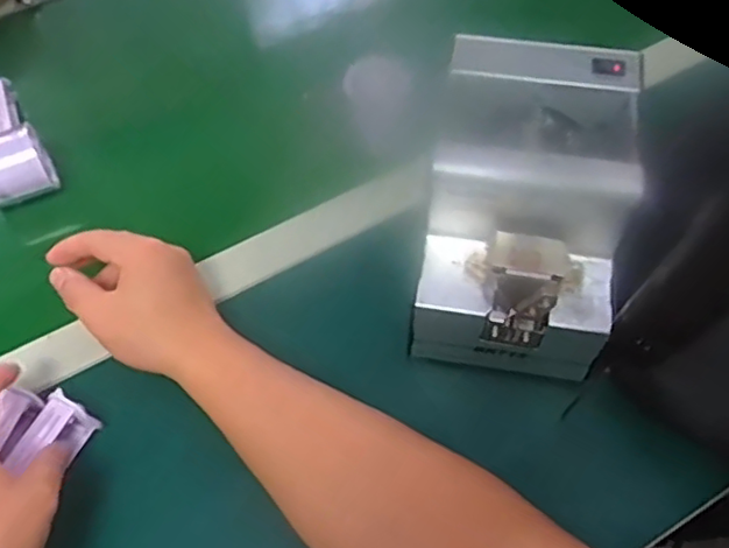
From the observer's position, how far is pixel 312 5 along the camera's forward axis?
8.745 feet

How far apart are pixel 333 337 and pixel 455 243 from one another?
0.114m

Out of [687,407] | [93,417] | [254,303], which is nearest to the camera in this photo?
[687,407]

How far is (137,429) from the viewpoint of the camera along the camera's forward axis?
18.58 inches

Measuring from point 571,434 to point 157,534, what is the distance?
27.9 centimetres

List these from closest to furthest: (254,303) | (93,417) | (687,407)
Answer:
(687,407) → (93,417) → (254,303)

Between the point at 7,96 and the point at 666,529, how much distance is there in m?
0.653

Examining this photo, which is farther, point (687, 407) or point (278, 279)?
point (278, 279)

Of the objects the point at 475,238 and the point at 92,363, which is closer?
the point at 475,238

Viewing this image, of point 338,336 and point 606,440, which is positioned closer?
point 606,440

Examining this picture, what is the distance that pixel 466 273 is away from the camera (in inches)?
17.38

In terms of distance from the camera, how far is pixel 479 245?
45.0 centimetres

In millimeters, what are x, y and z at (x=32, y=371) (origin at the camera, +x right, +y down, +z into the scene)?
(-243, 71, 504)

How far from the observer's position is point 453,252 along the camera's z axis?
1.473 ft

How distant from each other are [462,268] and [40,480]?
0.280 m

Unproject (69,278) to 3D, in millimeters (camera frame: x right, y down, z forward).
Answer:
(-205, 3, 478)

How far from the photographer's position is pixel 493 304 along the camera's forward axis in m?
0.429

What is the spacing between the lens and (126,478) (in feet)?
1.501

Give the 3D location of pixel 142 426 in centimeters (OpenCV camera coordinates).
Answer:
(-15.2, 10.4, 47.2)

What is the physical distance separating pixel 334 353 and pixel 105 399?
165mm

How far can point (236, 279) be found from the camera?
1.786 ft

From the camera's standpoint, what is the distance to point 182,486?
453 mm
